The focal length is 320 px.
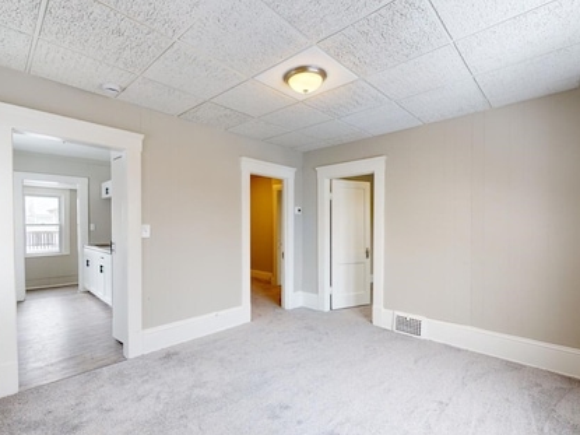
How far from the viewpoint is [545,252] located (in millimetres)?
3023

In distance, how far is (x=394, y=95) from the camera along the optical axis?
2.98m

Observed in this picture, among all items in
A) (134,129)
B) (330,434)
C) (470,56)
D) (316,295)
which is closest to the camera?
(330,434)

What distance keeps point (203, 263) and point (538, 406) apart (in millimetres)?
3220

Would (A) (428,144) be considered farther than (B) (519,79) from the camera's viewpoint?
Yes

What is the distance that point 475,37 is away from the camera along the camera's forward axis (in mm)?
2111

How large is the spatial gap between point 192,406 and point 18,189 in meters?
5.45

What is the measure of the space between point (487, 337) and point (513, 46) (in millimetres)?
2615

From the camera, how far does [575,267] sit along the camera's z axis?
2.89 metres

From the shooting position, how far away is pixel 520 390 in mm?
2545

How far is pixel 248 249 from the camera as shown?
166 inches

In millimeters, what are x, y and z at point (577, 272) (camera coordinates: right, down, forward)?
(2461, 478, 2876)

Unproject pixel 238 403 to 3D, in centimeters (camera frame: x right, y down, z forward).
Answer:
(-38, 135, 224)

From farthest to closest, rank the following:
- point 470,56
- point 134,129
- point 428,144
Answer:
1. point 428,144
2. point 134,129
3. point 470,56

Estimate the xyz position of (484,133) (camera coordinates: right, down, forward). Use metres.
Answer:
(1.95, -0.84, 3.39)

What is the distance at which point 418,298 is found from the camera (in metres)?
3.81

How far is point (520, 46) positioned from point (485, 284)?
2178mm

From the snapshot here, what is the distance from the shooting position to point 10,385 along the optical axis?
88.1 inches

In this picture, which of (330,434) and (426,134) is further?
(426,134)

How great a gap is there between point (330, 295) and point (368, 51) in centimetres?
346

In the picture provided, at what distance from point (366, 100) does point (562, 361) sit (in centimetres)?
288

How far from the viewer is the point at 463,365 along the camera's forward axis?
118 inches

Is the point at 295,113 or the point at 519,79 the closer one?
the point at 519,79
